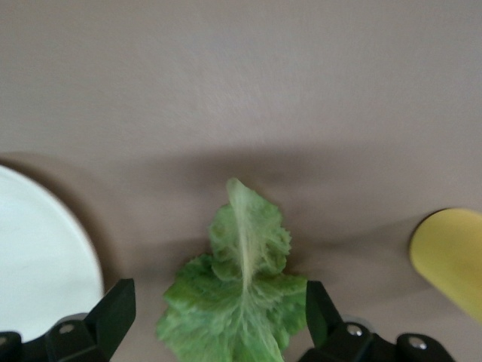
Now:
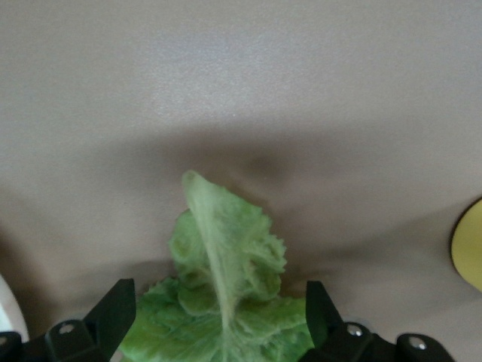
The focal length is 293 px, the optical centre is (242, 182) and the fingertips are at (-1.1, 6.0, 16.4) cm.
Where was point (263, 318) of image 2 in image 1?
[272, 286]
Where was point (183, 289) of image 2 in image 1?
[215, 262]
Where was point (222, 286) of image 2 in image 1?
[246, 259]
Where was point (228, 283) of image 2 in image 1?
[250, 258]
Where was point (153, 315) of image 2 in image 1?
[190, 280]
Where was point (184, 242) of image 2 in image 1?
[220, 227]
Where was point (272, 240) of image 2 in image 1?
[282, 231]
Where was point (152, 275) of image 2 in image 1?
[192, 251]
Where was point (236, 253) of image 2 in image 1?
[258, 237]
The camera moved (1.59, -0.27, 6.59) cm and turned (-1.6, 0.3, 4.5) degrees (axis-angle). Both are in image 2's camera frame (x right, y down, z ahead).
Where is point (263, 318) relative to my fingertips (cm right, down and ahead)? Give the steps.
In image 1: (272, 286)
Lens distortion: small
Without the rotation = (272, 286) rotated by (1.6, -0.3, -4.5) degrees = (278, 274)
Parallax in y = 274 − 318 = -44 px
Pixels from centre = 274 − 182 = 92 px
Depth = (focal length × move down − pixels from centre × move ahead) / parallax = (293 × (-0.27) − 92 × 6.59) / (-44) = (-79.11 − 606.28) / (-44) = -685.39 / (-44) = 15.6 cm
Right of the camera = (x − centre x) × depth / focal length = (263 − 242) × 15.6 / 293 = 1.1 cm
Down from the camera = (y − centre y) × depth / focal length = (318 − 182) × 15.6 / 293 = 7.2 cm
From the fingertips = (right, down, depth) − fingertips = (1.1, 7.2, 15.6) − (-1.1, 6.0, 16.4) = (2.2, 1.2, -0.8) cm
Between the fingers? maybe
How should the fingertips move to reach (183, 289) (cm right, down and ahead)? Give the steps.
In image 1: (215, 262)
Lens distortion: small
Without the rotation = (215, 262) rotated by (1.6, -0.3, -4.5) degrees = (220, 255)
Parallax in x = 220 − 183 = 37 px
Pixels from centre = 220 − 242 = -22 px
Depth = (focal length × move right − pixels from centre × move ahead) / parallax = (293 × 1.59 − (-22) × 6.59) / 37 = (465.87 − (-144.98)) / 37 = 610.85 / 37 = 16.5 cm
Right of the camera = (x − centre x) × depth / focal length = (183 − 242) × 16.5 / 293 = -3.3 cm
Down from the camera = (y − centre y) × depth / focal length = (289 − 182) × 16.5 / 293 = 6.0 cm
From the fingertips = (right, down, depth) − fingertips = (-3.3, 6.0, 16.5) − (-1.1, 6.0, 16.4) = (-2.2, 0.0, 0.1) cm
Between the fingers? maybe
